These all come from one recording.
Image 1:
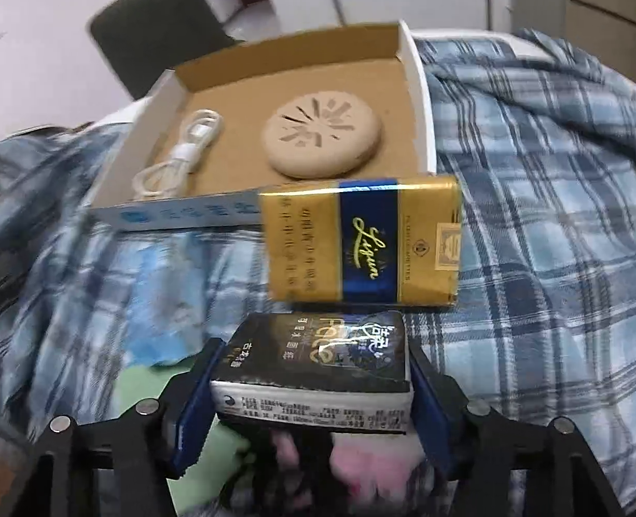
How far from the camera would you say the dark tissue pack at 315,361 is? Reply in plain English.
The range from the camera to the dark tissue pack at 315,361 is 9.8 cm.
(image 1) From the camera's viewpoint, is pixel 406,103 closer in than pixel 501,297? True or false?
false
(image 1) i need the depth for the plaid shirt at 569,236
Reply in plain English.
The image puts the plaid shirt at 569,236 at a depth of 13.4 cm.
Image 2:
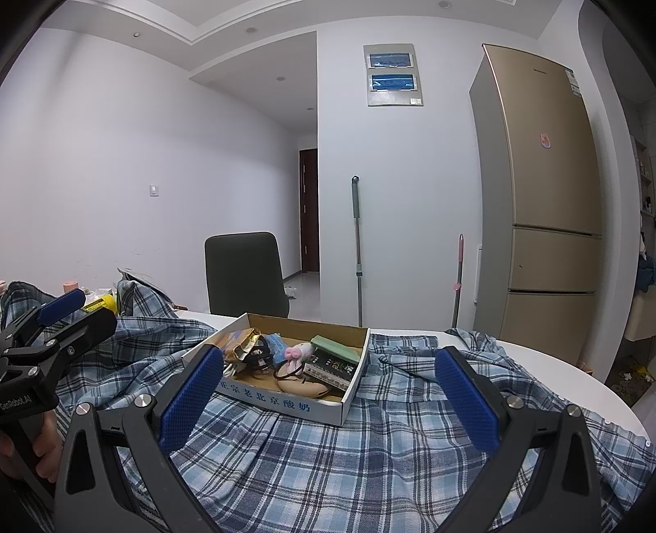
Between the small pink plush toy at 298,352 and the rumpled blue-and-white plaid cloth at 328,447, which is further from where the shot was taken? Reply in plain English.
Of the two, the rumpled blue-and-white plaid cloth at 328,447 and the small pink plush toy at 298,352, the farther is the small pink plush toy.
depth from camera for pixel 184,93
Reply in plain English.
In camera coordinates, pixel 184,93 has a depth of 164.0 cm.
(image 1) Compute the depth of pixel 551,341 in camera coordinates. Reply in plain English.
From where the picture was taken, pixel 551,341 is about 11.8 cm away.
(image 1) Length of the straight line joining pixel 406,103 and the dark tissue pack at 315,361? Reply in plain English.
Measured point to point, pixel 406,103 and the dark tissue pack at 315,361 are 20.3 cm apart.
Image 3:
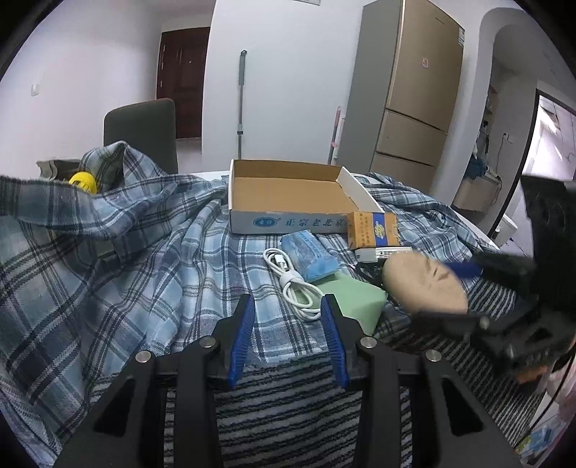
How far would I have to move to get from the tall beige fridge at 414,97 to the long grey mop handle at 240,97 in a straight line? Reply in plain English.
The tall beige fridge at 414,97 and the long grey mop handle at 240,97 sit about 102.8 cm from each other.
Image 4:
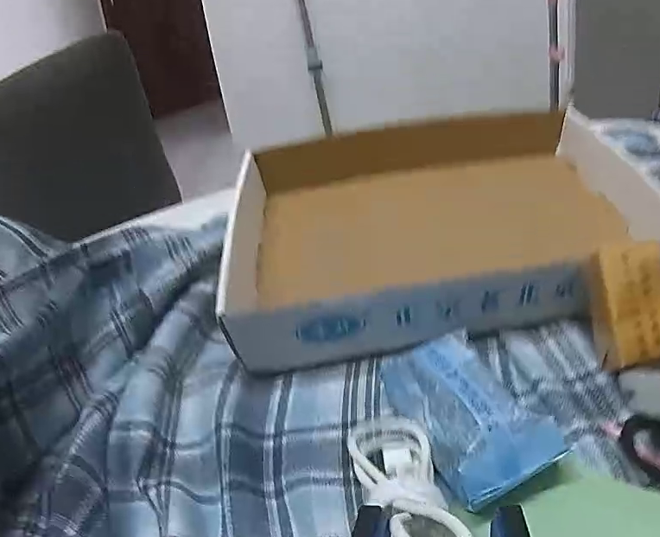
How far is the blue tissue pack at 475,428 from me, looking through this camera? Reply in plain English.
In this image, the depth of the blue tissue pack at 475,428 is roughly 17.0 cm.
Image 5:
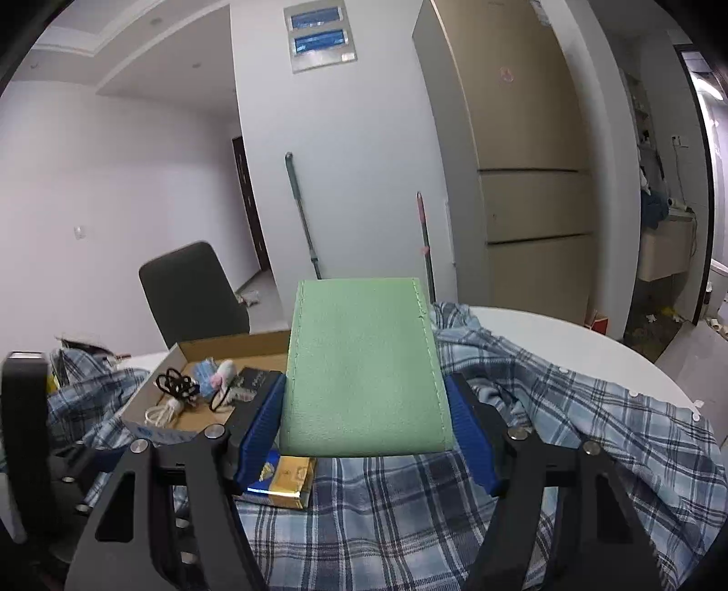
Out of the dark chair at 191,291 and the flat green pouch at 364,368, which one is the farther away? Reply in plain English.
Of the pair the dark chair at 191,291 and the flat green pouch at 364,368, the one farther out is the dark chair.
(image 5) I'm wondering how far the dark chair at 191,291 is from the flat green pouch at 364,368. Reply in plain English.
As the crow flies, the flat green pouch at 364,368 to the dark chair at 191,291 is 112.3 cm.
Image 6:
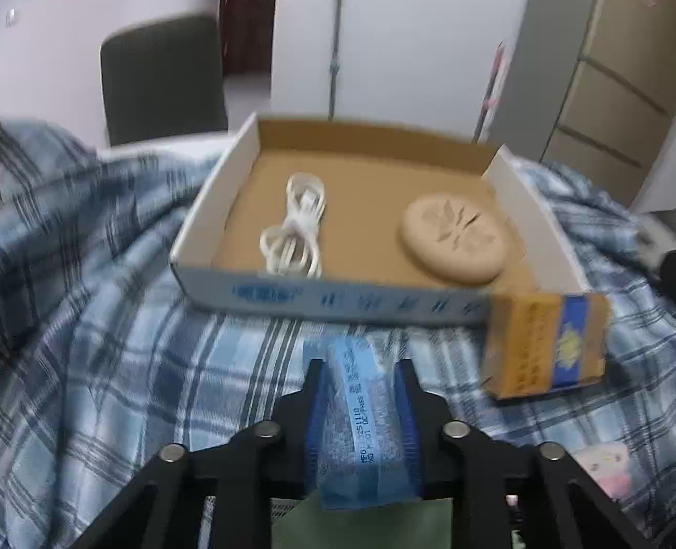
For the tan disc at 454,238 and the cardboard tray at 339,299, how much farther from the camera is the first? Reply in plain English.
Depth-wise, the tan disc at 454,238 exceeds the cardboard tray at 339,299 by 4.8 cm.
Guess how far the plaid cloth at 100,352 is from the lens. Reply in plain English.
The distance between the camera and the plaid cloth at 100,352 comes out to 13.4 cm.
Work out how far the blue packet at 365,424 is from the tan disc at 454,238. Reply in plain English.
The distance separating the blue packet at 365,424 and the tan disc at 454,238 is roughly 14.8 cm.
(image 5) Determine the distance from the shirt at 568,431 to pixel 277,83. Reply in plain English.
The distance separating the shirt at 568,431 and pixel 277,83 is roughly 163.9 cm.
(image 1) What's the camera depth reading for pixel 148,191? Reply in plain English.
The image puts pixel 148,191 at a depth of 20.6 cm.
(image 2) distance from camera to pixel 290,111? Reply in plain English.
In camera coordinates, pixel 290,111 has a depth of 302.6 cm.
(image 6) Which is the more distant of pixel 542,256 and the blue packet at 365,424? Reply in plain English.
Of the pair pixel 542,256 and the blue packet at 365,424, the one farther out is pixel 542,256.
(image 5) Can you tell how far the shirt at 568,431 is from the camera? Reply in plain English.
The shirt at 568,431 is at a depth of 16.1 cm.
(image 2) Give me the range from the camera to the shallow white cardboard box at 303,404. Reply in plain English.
The distance between the camera and the shallow white cardboard box at 303,404 comes out to 24.9 cm.
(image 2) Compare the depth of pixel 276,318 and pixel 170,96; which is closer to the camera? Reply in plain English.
Between pixel 170,96 and pixel 276,318, the nearer to the camera turns out to be pixel 276,318.
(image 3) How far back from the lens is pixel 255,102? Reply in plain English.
From where the picture was taken, pixel 255,102 is about 119.9 cm away.
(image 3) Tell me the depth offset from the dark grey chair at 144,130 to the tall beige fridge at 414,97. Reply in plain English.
The distance from the camera to the tall beige fridge at 414,97 exceeds that to the dark grey chair at 144,130 by 11.3 cm.
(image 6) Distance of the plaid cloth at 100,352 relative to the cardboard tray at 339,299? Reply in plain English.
Going straight from the cardboard tray at 339,299 to the plaid cloth at 100,352 covers 13.6 cm.
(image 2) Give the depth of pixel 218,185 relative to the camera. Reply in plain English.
Measured from the camera, pixel 218,185 is 235.8 cm away.
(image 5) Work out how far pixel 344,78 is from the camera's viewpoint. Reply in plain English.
Along the camera's viewing axis, pixel 344,78 is 105.3 cm out.
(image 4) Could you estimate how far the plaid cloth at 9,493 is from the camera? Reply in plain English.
The plaid cloth at 9,493 has a depth from the camera of 21.6 cm.
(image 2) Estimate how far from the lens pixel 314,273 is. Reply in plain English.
The camera depth at pixel 314,273 is 444.2 cm.
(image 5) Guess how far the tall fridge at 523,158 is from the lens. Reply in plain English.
Seen from the camera, the tall fridge at 523,158 lies at a depth of 74.4 cm.
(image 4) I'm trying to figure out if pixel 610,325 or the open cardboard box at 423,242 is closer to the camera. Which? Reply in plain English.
The nearer to the camera, of pixel 610,325 and the open cardboard box at 423,242, is pixel 610,325.
